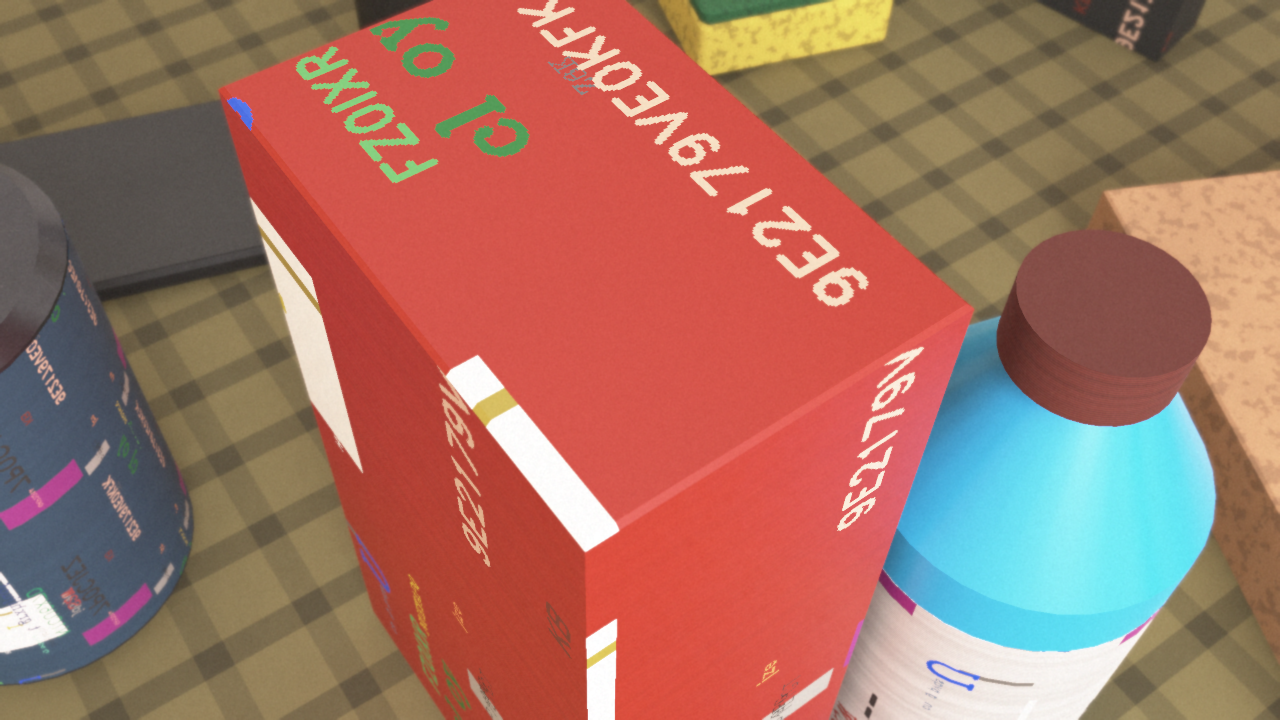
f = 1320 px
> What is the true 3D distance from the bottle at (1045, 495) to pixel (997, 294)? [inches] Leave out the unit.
7.6
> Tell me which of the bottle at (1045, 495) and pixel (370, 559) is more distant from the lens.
pixel (370, 559)
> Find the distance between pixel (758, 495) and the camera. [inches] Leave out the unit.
6.7
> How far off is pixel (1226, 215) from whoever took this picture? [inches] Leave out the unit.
14.8
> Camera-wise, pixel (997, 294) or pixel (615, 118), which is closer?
pixel (615, 118)
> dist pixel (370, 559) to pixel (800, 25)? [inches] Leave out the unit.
9.9
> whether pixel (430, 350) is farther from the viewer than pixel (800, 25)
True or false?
false
